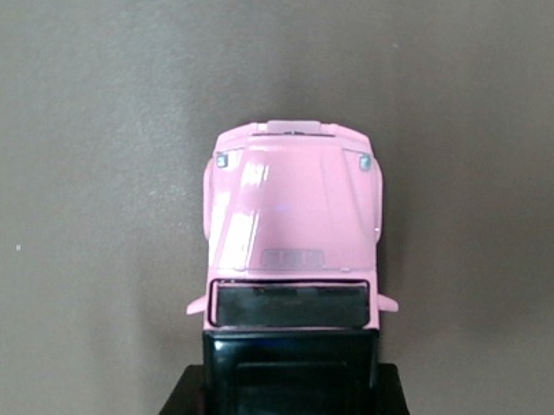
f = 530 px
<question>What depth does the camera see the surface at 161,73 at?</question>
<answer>0.165 meters</answer>
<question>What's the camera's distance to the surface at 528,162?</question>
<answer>0.165 meters</answer>
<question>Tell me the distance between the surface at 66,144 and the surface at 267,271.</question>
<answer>0.081 meters</answer>
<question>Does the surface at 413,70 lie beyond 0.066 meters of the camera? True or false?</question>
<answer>True</answer>
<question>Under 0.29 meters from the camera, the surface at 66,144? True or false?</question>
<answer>True</answer>
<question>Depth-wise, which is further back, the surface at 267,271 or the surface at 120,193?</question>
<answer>The surface at 120,193</answer>
